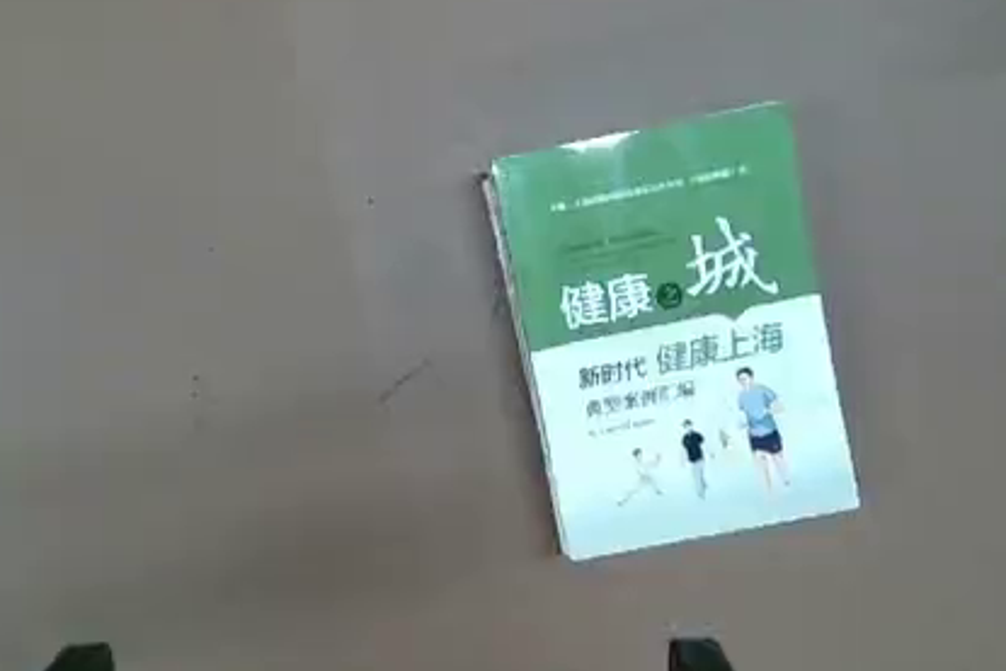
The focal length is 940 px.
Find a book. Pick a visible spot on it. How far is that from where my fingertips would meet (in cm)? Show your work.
Where the fingertips would meet: at (400, 645), depth ≈ 15.6 cm
Book: at (655, 253), depth ≈ 54.0 cm
Ahead = object depth - fingertip depth = 54.0 - 15.6 = 38.4 cm
Right of the fingertips ≈ 12.6 cm
Down from the fingertips ≈ -9.1 cm
Total distance = √(ahead² + right² + down²) = √(38.4² + 12.6² + (-9.1)²) = 41.4 cm
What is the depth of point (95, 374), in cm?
58.8
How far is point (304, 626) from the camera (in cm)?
59.4
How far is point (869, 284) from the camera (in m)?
0.583
